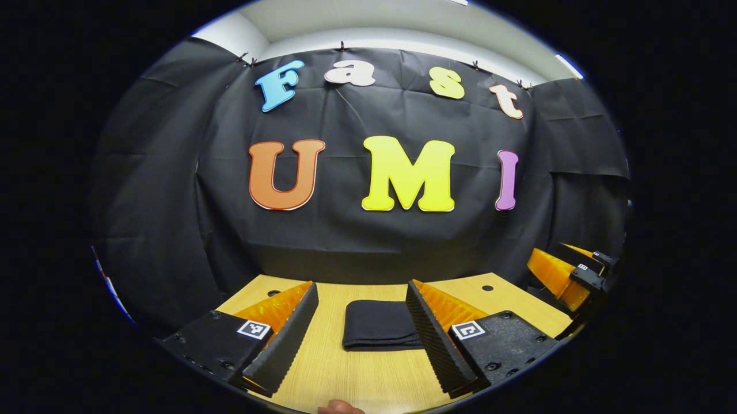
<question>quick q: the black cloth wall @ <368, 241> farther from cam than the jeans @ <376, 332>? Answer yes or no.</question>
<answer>Yes</answer>
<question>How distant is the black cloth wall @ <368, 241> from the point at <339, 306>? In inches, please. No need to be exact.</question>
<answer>Approx. 11 in</answer>
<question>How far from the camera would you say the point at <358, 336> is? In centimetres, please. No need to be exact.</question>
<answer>Approx. 35 cm</answer>
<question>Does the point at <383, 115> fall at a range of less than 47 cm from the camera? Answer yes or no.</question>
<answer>No</answer>
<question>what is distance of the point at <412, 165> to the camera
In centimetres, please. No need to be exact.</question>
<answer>Approx. 60 cm</answer>
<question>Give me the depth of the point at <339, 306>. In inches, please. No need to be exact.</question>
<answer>Approx. 20 in</answer>
